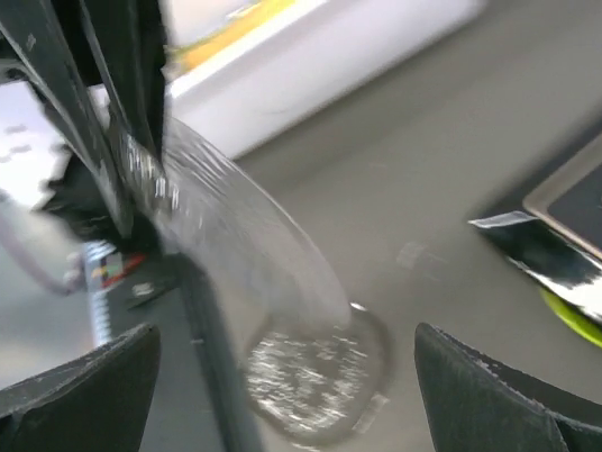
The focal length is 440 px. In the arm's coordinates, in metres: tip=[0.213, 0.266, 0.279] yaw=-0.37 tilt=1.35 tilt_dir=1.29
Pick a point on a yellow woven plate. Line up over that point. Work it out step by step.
Yellow woven plate: pixel (568, 315)
Going straight down, the gripper lands at: (399, 427)
Error right in the image ≈ 0.144 m
Error up in the image ≈ 0.076 m
Image right, in the arm's axes = (cos(yaw), sin(yaw)) = (cos(-0.37), sin(-0.37)) = (0.932, -0.362)
Image up, in the arm's axes = (-sin(yaw), cos(yaw)) = (0.362, 0.932)
Move = error right × image right + error up × image up = 0.144 × (0.932, -0.362) + 0.076 × (0.362, 0.932) = (0.162, 0.019) m
New position = tip + move = (0.213, 0.266) + (0.162, 0.019) = (0.375, 0.285) m
Distance to move = √(0.162² + 0.019²) = 0.163 m
Lined up before moving (within 0.02 m)? 0.163 ≥ 0.02, so no
